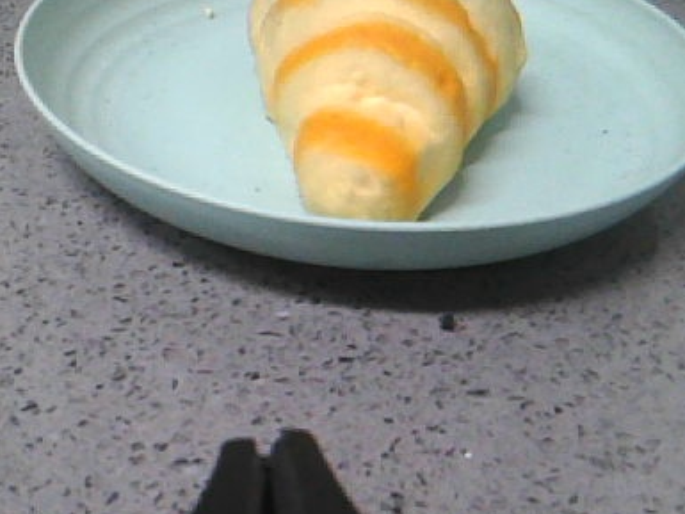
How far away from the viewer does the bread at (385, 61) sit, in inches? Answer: Approx. 9 inches.
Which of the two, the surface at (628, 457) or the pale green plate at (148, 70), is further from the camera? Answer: The pale green plate at (148, 70).
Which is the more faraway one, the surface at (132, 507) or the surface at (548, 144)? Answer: The surface at (548, 144).
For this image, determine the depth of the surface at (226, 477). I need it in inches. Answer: Approx. 4 inches.
